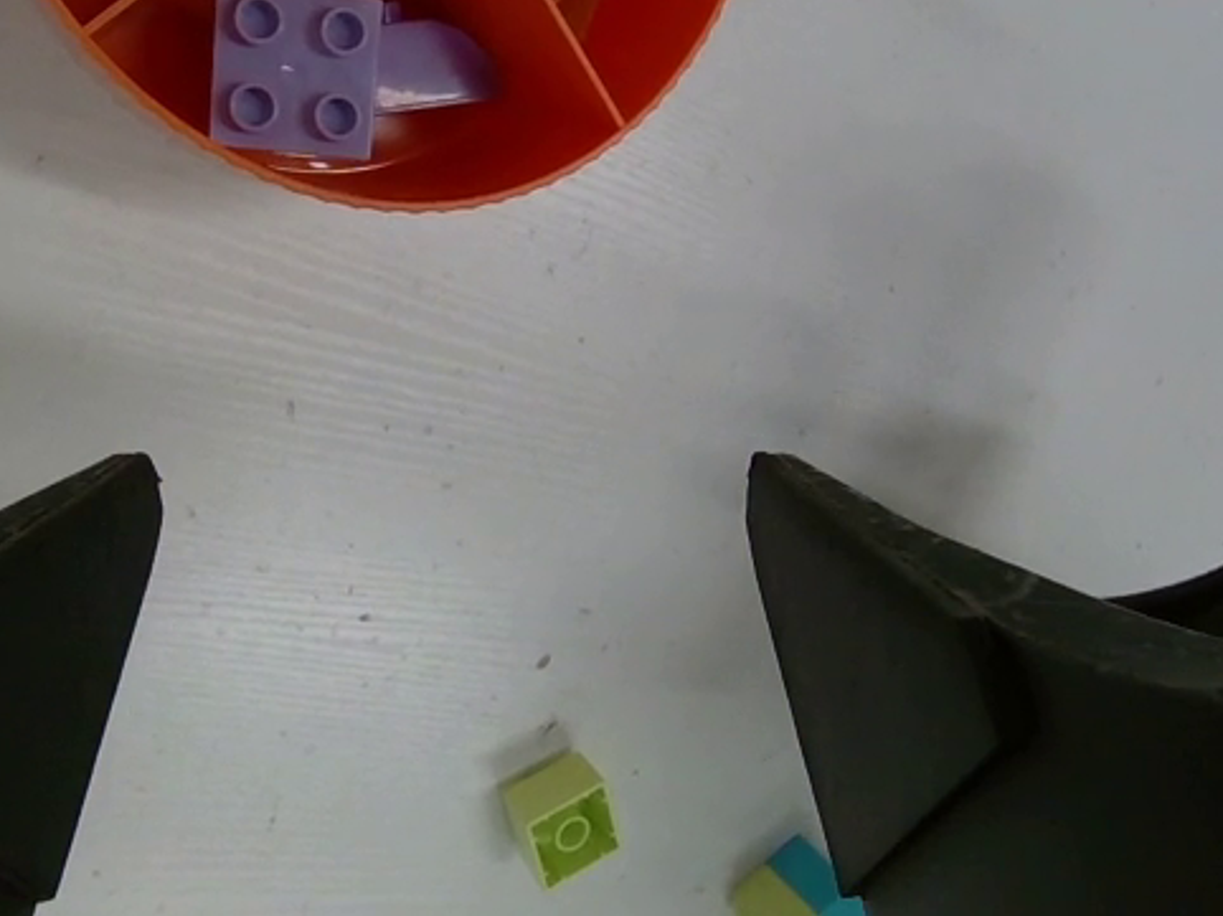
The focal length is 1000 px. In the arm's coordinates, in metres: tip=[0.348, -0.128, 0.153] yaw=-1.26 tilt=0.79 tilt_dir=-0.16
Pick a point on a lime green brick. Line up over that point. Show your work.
Lime green brick: at (559, 808)
Spot straight below the gripper: (251, 332)
Offset right in the image ≈ 0.090 m
Offset up in the image ≈ -0.168 m
Image right, in the arm's axes = (cos(yaw), sin(yaw)) = (cos(-1.26), sin(-1.26)) = (0.306, -0.952)
Image up, in the arm's axes = (-sin(yaw), cos(yaw)) = (0.952, 0.306)
Move = offset right * image right + offset up * image up = 0.090 * (0.306, -0.952) + (-0.168) * (0.952, 0.306) = (-0.132, -0.137) m
Target = tip + move = (0.348, -0.128) + (-0.132, -0.137) = (0.216, -0.265) m
Length of the move = sqrt((-0.132)^2 + (-0.137)^2) = 0.190 m
Already lined up (within 0.02 m)? 0.190 >= 0.02, so no
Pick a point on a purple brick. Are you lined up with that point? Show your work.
Purple brick: at (300, 49)
Spot straight below the gripper: (251, 332)
Offset right in the image ≈ -0.003 m
Offset up in the image ≈ 0.067 m
Image right, in the arm's axes = (cos(yaw), sin(yaw)) = (cos(-1.26), sin(-1.26)) = (0.306, -0.952)
Image up, in the arm's axes = (-sin(yaw), cos(yaw)) = (0.952, 0.306)
Move = offset right * image right + offset up * image up = -0.003 * (0.306, -0.952) + 0.067 * (0.952, 0.306) = (0.063, 0.023) m
Target = tip + move = (0.348, -0.128) + (0.063, 0.023) = (0.411, -0.105) m
Length of the move = sqrt(0.063^2 + 0.023^2) = 0.067 m
Lined up (within 0.02 m)? 0.067 >= 0.02, so no
